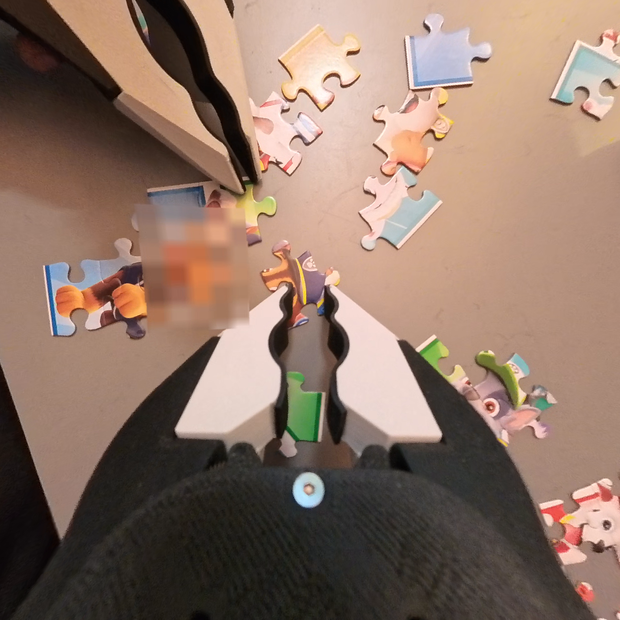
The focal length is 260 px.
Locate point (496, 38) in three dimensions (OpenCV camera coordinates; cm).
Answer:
(11.2, -16.3, 15.6)

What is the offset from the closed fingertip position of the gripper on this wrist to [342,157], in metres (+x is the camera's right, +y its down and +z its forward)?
(0.020, -0.078, 0.004)

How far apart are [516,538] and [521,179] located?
185 mm

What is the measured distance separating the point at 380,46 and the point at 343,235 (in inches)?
4.55

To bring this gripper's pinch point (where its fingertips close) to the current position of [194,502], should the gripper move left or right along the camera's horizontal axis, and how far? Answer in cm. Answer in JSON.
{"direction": "left", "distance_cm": 2.1}

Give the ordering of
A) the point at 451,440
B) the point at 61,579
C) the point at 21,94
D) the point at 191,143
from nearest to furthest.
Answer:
the point at 61,579 < the point at 451,440 < the point at 191,143 < the point at 21,94

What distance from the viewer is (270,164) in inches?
6.19

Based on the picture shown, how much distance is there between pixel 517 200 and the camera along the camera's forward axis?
15.6 centimetres

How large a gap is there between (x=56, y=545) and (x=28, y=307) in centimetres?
19.4

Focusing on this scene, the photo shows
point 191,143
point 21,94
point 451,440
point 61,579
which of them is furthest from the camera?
point 21,94

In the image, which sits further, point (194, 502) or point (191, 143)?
point (191, 143)

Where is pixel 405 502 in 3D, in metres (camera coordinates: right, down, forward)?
(0.018, 0.036, 0.048)

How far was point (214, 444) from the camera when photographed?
0.062 metres

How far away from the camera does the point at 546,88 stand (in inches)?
6.15

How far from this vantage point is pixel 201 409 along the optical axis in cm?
6.9

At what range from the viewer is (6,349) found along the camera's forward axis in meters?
0.157

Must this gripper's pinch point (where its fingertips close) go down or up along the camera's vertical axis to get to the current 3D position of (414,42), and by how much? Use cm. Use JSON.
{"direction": "up", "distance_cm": 14.6}

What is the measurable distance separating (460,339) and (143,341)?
19.1 cm

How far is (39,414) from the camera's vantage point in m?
0.157

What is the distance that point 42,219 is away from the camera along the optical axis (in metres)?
0.156

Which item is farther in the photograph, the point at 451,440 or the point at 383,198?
the point at 383,198

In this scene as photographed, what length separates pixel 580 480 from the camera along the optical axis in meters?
0.156

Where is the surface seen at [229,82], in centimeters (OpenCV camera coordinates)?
(-3.7, -10.4, 11.9)

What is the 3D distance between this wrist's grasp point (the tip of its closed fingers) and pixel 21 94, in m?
0.206

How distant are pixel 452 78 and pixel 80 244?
0.244 metres

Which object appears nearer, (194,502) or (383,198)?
(194,502)

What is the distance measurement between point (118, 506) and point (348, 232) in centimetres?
14.9
